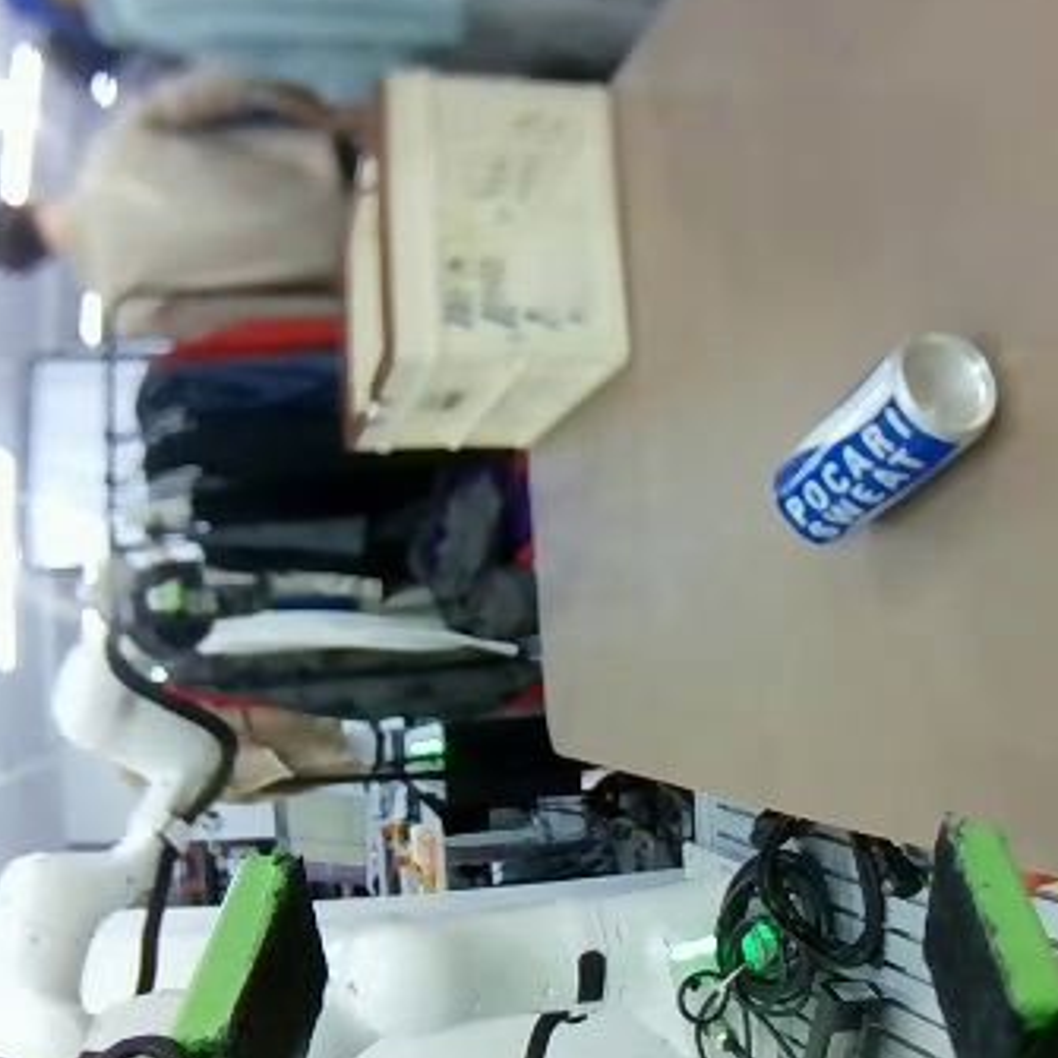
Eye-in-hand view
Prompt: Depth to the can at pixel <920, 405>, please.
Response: The camera is 49.3 cm from the can at pixel <920, 405>.

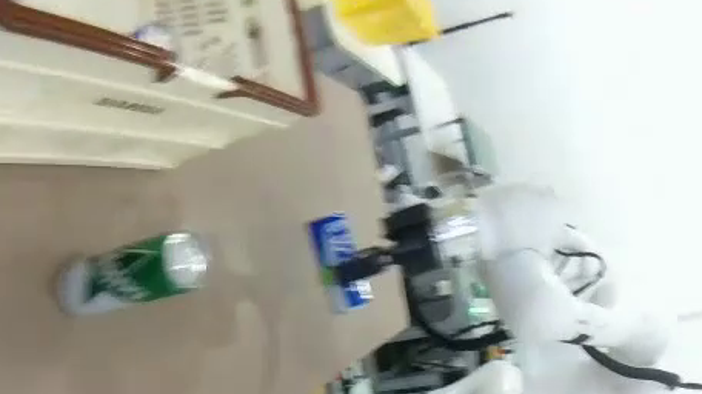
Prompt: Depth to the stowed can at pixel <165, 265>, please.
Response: The camera is 41.9 cm from the stowed can at pixel <165, 265>.

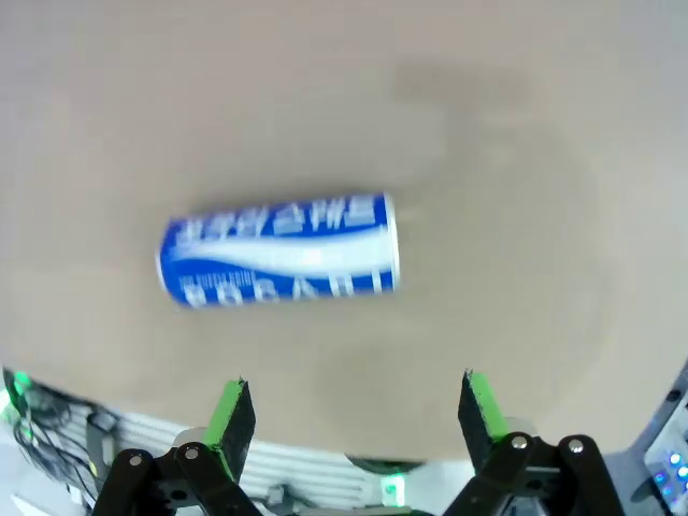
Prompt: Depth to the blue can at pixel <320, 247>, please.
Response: The camera is 19.8 cm from the blue can at pixel <320, 247>.

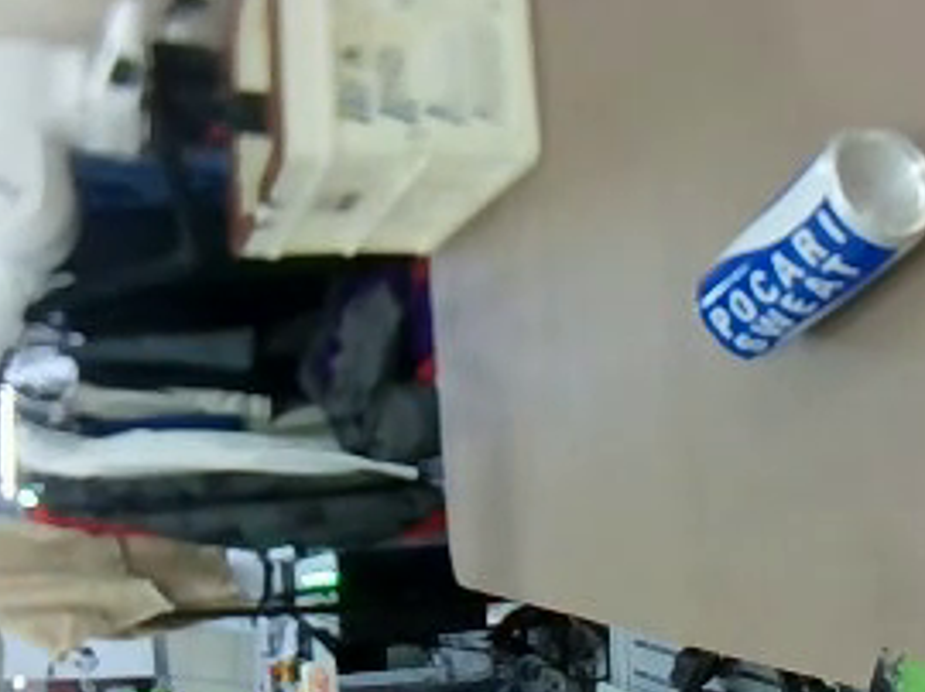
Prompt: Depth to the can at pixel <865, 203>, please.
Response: The camera is 49.4 cm from the can at pixel <865, 203>.

